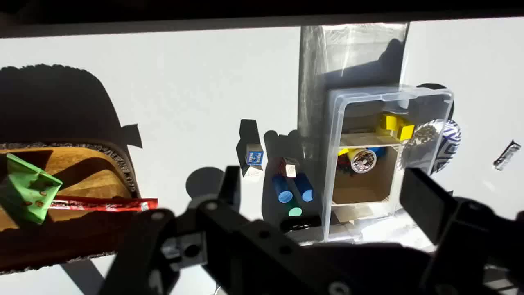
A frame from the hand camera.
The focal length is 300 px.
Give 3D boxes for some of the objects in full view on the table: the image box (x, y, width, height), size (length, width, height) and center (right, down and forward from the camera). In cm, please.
- blue cylinder: [272, 174, 21, 29], [2.9, 2.8, 6.0], [3.9, 8.0, 61.5] cm
- green cylinder: [284, 196, 18, 21], [2.9, 2.6, 6.1], [6.2, 11.6, 64.0] cm
- blue cylinder: [294, 173, 20, 29], [3.2, 2.4, 6.1], [8.4, 7.8, 62.4] cm

